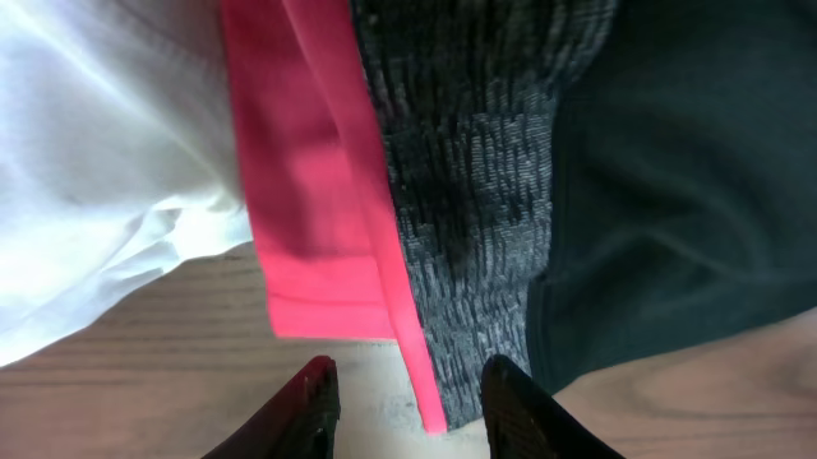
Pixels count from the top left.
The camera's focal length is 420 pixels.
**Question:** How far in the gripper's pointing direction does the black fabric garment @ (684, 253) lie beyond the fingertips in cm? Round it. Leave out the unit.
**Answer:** 7

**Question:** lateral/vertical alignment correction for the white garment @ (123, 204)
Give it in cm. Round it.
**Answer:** 6 left; 4 up

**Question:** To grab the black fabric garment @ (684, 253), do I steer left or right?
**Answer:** right

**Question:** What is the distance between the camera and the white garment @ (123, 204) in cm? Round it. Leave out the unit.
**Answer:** 9

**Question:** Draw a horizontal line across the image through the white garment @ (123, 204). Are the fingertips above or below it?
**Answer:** below

